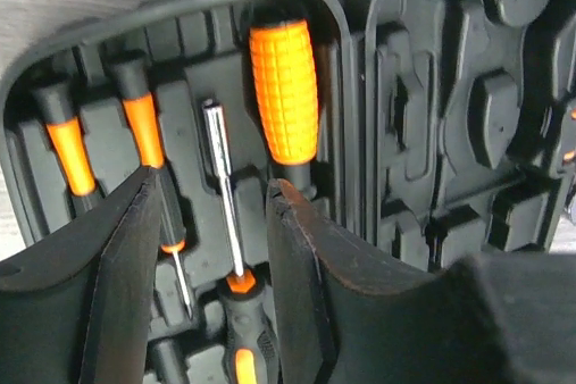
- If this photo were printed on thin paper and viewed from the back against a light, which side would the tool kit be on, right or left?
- left
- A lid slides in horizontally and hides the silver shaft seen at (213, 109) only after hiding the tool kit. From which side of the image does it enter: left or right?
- right
